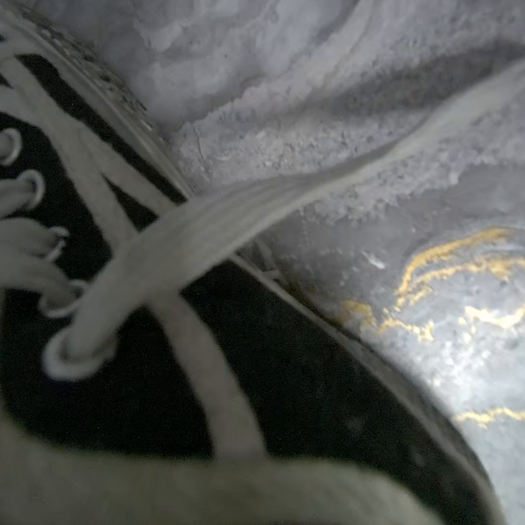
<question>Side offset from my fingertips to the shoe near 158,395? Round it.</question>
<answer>left: 1cm</answer>
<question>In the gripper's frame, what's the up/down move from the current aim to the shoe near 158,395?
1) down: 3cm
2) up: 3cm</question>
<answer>2)</answer>
